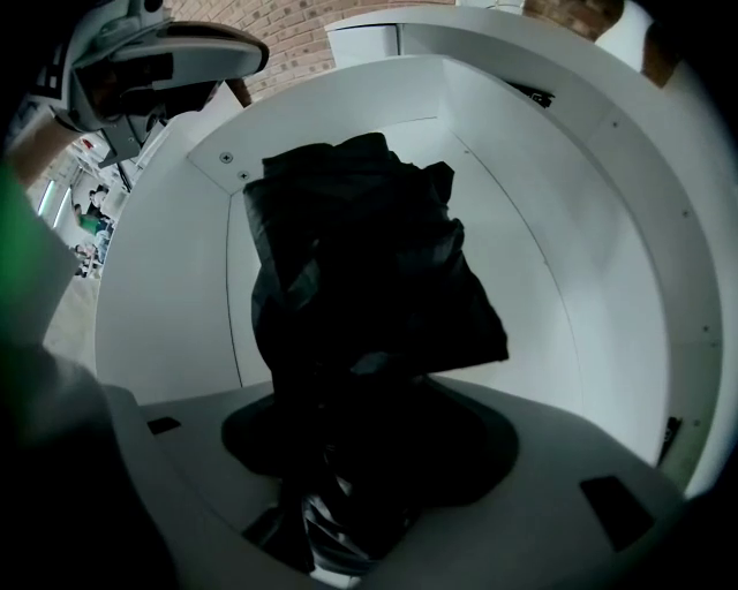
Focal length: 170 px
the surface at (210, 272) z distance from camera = 0.134 m
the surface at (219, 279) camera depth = 0.143 m
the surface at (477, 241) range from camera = 0.119 m
